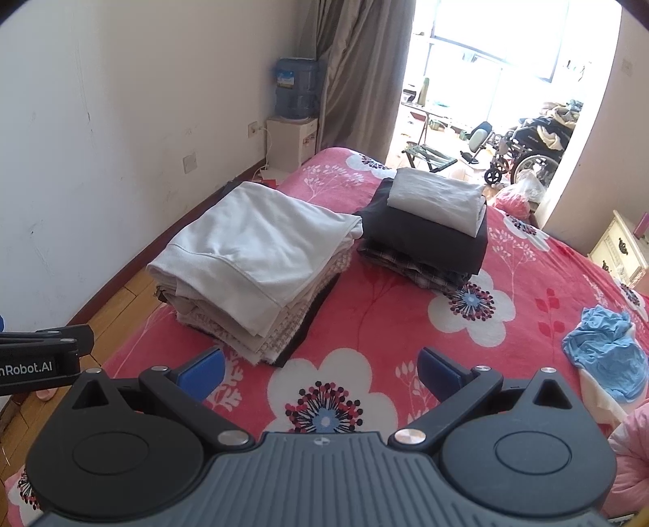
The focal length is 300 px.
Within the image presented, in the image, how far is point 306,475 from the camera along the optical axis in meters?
0.048

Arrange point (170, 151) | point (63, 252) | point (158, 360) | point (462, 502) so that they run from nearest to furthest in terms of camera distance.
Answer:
point (462, 502) < point (158, 360) < point (63, 252) < point (170, 151)

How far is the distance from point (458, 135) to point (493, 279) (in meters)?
2.761

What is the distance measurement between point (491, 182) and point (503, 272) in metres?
1.843

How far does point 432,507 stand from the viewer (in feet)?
0.124

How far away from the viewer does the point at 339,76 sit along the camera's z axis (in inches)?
61.87

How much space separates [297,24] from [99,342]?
2.022m

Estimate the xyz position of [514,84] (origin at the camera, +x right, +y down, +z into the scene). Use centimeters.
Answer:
(200.5, -203.0, 222.2)

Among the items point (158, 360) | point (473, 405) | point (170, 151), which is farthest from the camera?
point (170, 151)

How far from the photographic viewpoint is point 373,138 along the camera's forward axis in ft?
5.835

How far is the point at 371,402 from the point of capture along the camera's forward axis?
18.39 inches

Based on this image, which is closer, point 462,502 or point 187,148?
point 462,502

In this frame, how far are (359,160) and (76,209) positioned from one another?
3.439 ft

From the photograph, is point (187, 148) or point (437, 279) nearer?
point (437, 279)

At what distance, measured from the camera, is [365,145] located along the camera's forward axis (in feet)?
6.005

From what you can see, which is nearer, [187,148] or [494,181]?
[187,148]

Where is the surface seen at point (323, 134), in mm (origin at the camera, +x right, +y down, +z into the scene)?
(7, -973, 1898)

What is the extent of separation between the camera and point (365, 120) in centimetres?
169.8

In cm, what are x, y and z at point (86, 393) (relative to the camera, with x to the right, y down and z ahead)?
(-7.1, 3.5, 6.7)

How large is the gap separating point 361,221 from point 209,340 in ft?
1.240

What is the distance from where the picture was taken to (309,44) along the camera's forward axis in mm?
1447

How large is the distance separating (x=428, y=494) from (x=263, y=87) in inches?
74.07

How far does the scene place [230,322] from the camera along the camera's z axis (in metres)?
0.433
